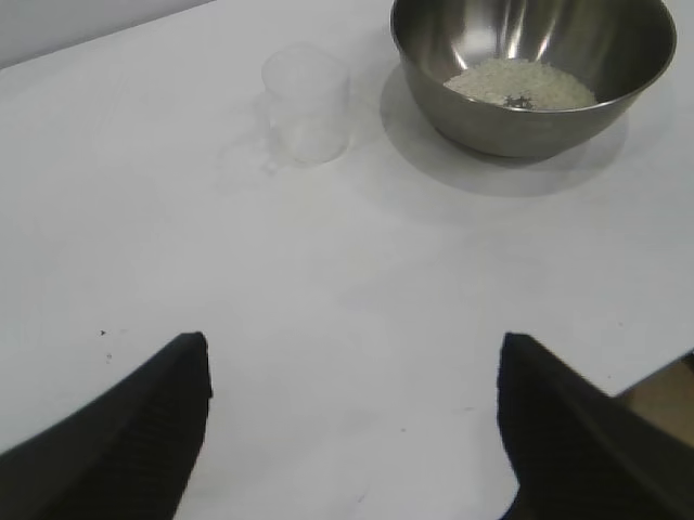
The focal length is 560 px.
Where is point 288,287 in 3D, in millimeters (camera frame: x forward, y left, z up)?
(396, 46, -30)

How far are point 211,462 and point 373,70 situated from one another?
362 millimetres

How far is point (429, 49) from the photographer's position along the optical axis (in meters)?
0.49

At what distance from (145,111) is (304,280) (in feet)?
0.77

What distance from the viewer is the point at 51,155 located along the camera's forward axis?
48.0 centimetres

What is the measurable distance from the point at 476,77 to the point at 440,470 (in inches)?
13.45

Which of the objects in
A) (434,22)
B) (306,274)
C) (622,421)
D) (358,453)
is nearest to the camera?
(622,421)

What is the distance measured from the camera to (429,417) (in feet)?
1.11

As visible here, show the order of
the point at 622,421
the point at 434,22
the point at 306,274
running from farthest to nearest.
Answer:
the point at 434,22, the point at 306,274, the point at 622,421

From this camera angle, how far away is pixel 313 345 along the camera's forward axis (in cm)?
37.1

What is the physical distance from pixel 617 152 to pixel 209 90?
357 mm

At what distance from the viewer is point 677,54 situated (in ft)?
1.70

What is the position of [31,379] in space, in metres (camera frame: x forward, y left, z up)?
(0.369, 0.211, -0.088)

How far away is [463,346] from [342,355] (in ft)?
0.26

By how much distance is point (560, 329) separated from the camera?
368 mm

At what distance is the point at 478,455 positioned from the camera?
326 millimetres

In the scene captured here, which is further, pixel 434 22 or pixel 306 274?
pixel 434 22

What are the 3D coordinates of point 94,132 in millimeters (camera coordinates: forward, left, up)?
(493, 227, 98)

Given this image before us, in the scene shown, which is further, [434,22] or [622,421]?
[434,22]

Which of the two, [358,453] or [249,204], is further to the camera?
[249,204]

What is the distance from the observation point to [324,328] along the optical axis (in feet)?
1.24

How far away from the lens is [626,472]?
0.07m

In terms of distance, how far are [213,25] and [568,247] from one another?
1.344 feet
